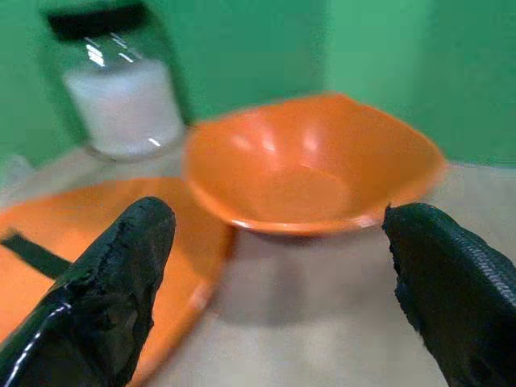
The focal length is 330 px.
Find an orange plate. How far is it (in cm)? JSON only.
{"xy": [316, 164], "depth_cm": 31.8}
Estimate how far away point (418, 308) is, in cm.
8.2
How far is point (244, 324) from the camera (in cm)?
20.3
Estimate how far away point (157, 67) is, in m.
0.35
